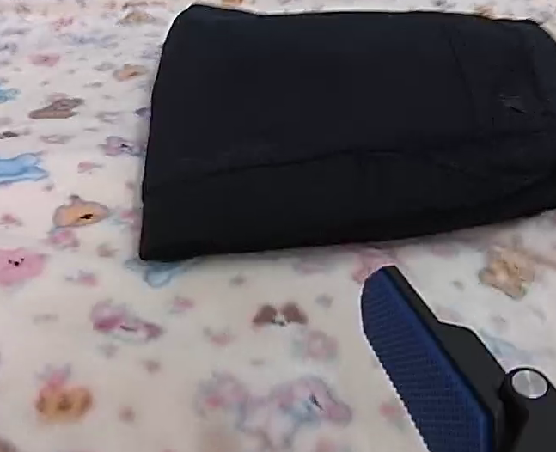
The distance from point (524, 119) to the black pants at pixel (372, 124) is 9.9 cm.
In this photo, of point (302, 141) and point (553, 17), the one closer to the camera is point (302, 141).
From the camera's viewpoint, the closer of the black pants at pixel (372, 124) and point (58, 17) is the black pants at pixel (372, 124).
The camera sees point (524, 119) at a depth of 29.2 cm.
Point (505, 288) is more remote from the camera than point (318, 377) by 5.4 cm.
